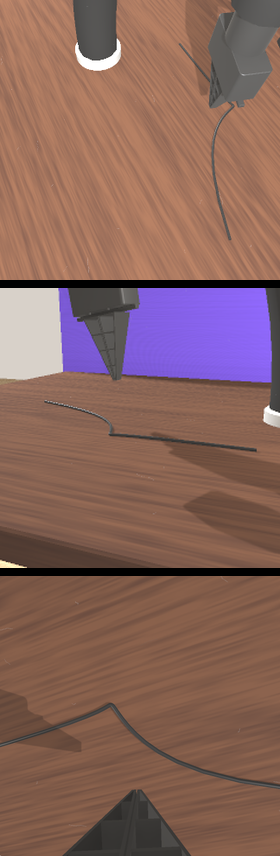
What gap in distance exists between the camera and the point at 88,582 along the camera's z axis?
0.620 ft

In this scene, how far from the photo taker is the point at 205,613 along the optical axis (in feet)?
0.569

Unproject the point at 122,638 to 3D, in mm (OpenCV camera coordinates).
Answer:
(-16, -73, 191)

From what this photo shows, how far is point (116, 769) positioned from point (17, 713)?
4.80 inches

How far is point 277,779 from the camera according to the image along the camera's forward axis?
7.18 inches

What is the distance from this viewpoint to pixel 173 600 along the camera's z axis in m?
0.177

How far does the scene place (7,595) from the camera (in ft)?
0.676

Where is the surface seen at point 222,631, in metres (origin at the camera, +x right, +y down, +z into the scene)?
(0.073, -0.075, 0.173)

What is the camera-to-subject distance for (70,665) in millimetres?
205

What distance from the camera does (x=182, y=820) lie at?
0.207m

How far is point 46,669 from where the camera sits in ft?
0.690

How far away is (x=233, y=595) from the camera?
0.547 feet

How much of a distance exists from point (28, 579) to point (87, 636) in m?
0.078

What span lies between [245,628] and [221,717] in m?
0.081

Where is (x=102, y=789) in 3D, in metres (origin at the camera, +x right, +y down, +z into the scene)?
(-0.040, 0.080, 0.220)
